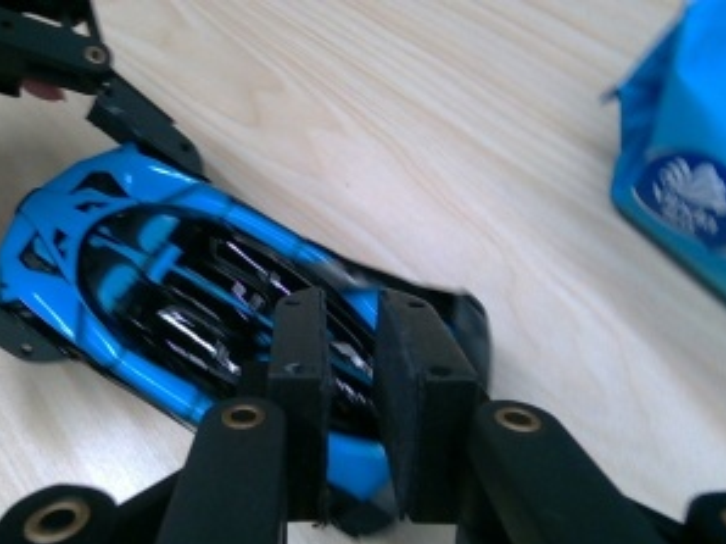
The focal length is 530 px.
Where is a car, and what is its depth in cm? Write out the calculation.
Location: (147, 267)
Endpoints: (187, 422), (275, 224)
Size in pixels = sqrt((275 - 187)**2 + (422 - 224)**2) = 217 px
Real size ~ 6.2 cm
Depth = focal length * real size / size in pixels = 530 * 6.2 / 217 = 15.1 cm
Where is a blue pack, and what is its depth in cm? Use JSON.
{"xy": [715, 164], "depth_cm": 13.8}
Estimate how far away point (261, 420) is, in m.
0.07
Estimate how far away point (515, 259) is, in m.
0.18
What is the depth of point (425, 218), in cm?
19.4
